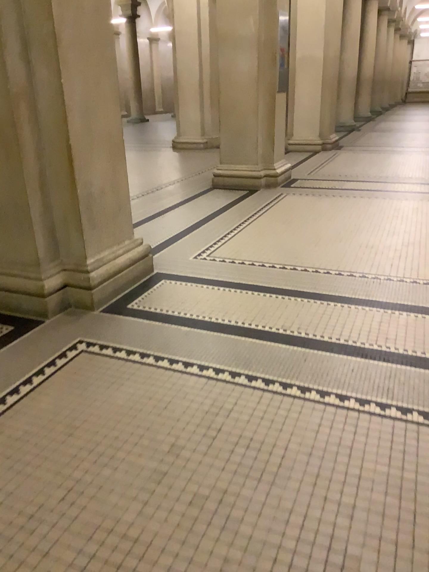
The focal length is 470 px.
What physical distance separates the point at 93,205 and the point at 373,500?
2.16 m

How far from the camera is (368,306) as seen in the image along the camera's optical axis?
9.34 feet

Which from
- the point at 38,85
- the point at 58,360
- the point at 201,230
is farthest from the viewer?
the point at 201,230

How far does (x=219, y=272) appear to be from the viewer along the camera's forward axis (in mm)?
3471

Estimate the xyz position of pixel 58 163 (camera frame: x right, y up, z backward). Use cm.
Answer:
(-89, 67, -272)

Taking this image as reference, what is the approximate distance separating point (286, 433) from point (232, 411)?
0.80 feet

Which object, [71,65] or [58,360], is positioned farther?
[71,65]

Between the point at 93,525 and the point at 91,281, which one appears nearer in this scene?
the point at 93,525

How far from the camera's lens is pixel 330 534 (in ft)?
4.57

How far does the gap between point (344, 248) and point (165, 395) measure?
7.77ft

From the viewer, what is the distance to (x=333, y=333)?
8.38 feet

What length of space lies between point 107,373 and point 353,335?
1.28 meters

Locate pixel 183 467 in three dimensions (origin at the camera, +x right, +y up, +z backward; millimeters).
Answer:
(-106, -656, -1660)

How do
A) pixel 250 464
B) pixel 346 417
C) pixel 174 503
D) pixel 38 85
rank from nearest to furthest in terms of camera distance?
pixel 174 503, pixel 250 464, pixel 346 417, pixel 38 85

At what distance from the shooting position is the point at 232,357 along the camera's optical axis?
7.70ft

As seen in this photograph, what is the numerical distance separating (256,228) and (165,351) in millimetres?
2343

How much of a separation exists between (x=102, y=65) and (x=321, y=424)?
2.29 m

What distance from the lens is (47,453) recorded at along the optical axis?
1.75 metres

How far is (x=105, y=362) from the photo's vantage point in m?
2.35

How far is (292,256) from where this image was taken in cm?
374

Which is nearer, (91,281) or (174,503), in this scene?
(174,503)

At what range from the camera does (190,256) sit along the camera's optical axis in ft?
12.5

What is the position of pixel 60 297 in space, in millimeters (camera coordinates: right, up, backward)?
(-916, -104, -2832)
